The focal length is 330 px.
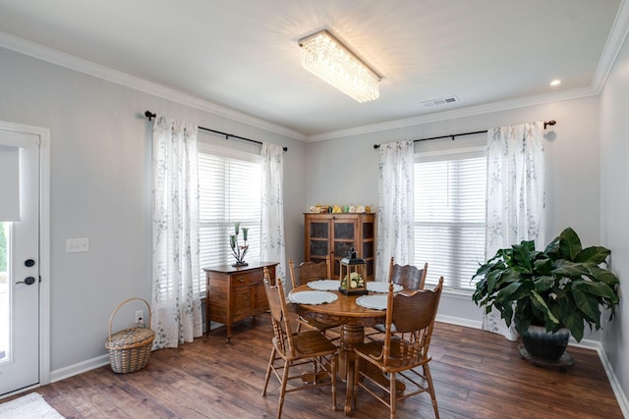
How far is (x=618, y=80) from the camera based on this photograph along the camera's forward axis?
2.71 meters

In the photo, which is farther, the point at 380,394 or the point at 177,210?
the point at 177,210

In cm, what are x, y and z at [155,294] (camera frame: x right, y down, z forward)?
(-169, 91, 351)

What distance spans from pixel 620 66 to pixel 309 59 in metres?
2.49

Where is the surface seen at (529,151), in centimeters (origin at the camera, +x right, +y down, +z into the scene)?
(249, -67, 382)

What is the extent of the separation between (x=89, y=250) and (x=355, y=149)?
12.4 ft

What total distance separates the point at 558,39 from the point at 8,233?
4.67 m

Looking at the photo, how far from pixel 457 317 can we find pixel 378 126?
2929mm

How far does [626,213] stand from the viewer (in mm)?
2434

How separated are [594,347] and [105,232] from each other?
5.18 meters

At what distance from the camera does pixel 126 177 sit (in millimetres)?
3354

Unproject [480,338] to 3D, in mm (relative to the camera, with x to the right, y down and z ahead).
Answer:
(1940, 1508, 3855)

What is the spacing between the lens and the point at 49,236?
2.82 m

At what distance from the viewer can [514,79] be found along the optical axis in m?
3.39

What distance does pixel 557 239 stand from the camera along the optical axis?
10.7ft

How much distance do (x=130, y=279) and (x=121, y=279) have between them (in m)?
0.09

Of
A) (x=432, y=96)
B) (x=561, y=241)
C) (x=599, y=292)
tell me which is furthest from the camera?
(x=432, y=96)

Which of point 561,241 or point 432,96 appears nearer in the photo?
point 561,241

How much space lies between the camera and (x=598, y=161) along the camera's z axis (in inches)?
139

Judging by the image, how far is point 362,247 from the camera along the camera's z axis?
4695mm

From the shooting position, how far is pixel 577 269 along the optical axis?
2.81 m

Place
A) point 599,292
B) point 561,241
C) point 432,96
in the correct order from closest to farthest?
point 599,292, point 561,241, point 432,96
